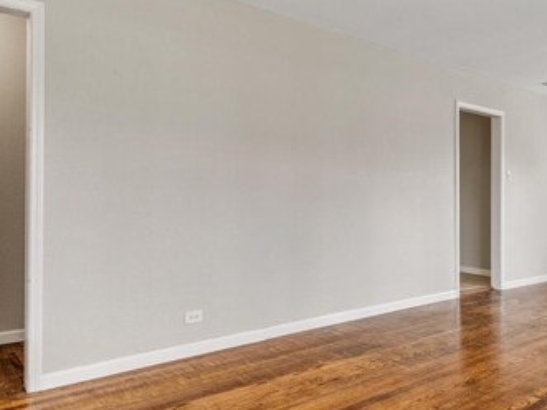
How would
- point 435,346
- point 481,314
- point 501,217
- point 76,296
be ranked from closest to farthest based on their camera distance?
point 76,296, point 435,346, point 481,314, point 501,217

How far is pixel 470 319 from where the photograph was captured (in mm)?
4560

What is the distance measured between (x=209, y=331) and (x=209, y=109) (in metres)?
1.66

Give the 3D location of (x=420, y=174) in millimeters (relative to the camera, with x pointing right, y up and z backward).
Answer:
(1608, 333, -5139)

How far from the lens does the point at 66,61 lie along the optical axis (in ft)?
10.3

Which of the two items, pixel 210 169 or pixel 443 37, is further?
pixel 443 37

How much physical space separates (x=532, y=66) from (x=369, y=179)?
96.9 inches

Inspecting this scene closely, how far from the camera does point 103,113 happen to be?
326 centimetres

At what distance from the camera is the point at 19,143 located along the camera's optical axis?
13.4 ft

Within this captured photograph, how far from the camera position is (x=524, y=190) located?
6329 mm

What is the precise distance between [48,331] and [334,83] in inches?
118

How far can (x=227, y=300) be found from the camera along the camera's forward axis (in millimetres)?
3803

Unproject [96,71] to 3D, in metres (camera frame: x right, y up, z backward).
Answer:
(-1.13, 0.86, -3.24)

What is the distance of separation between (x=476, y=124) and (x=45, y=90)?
20.8 ft

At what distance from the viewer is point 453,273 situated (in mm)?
5487

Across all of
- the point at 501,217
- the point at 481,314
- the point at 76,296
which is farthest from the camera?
the point at 501,217

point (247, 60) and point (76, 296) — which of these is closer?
point (76, 296)

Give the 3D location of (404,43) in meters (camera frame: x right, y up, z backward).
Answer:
(1.30, 1.60, -4.67)

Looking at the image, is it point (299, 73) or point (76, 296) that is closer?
point (76, 296)

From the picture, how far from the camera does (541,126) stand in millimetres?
6548

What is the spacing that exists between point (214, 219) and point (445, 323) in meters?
2.39

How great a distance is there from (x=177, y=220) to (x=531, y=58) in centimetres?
407

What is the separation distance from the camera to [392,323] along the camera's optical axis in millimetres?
4476
